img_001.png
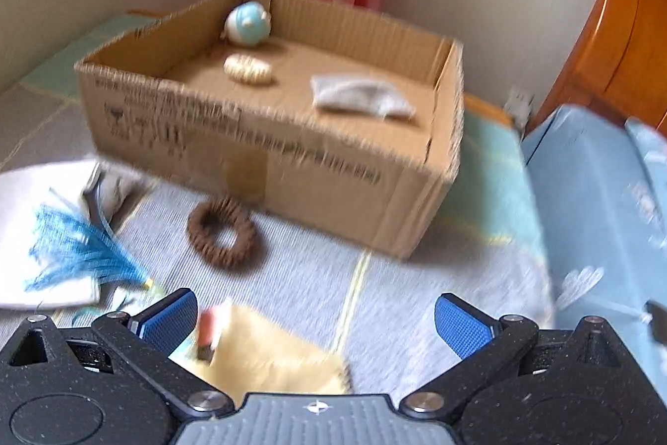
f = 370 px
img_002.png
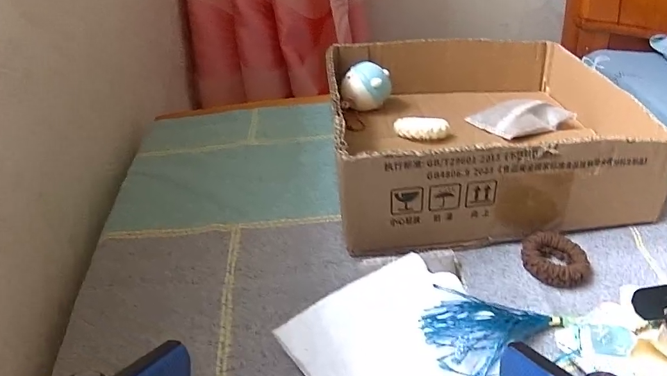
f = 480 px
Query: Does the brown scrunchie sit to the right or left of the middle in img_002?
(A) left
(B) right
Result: (B)
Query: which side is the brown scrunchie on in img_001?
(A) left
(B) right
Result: (A)
